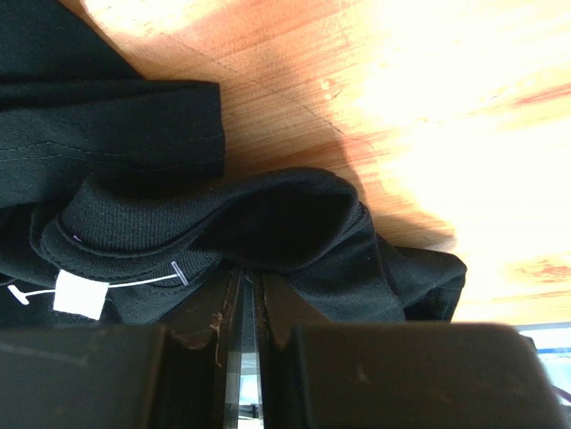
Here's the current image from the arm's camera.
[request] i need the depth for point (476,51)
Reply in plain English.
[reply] About 0.098 m.
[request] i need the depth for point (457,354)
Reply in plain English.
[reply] About 0.034 m.
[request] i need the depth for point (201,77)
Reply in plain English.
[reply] About 0.102 m.
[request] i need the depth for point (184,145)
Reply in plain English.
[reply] About 0.117 m.
